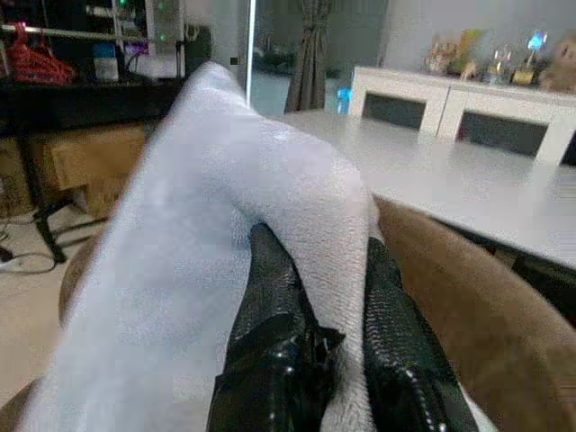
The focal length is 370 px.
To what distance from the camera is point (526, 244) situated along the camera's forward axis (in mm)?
541

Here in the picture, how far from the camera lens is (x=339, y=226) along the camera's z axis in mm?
68

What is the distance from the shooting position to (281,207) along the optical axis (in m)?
0.079

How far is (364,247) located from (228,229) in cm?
5.1

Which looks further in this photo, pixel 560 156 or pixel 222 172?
pixel 560 156

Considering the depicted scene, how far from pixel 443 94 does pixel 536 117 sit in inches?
9.98

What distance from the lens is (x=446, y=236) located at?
526mm

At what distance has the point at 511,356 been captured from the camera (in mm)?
388

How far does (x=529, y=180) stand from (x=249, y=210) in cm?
93.8

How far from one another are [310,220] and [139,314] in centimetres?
7.4

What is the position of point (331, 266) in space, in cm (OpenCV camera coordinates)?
(0.8, 1.0, 6.5)

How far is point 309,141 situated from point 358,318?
0.164 feet

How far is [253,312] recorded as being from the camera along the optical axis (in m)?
0.061

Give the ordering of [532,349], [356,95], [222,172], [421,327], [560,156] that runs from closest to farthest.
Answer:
[421,327] → [222,172] → [532,349] → [560,156] → [356,95]

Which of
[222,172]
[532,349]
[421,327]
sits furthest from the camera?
[532,349]

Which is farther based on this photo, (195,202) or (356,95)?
(356,95)

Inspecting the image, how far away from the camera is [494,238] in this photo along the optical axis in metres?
0.550

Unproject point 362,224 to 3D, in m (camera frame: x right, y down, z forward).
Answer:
(0.014, 0.002, 0.070)

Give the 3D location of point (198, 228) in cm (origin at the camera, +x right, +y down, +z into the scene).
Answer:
(-2.7, 0.5, 11.3)

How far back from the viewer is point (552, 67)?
110.9 centimetres

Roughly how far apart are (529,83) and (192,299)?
4.554 feet

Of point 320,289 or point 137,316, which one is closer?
point 320,289

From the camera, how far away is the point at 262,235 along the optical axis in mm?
78
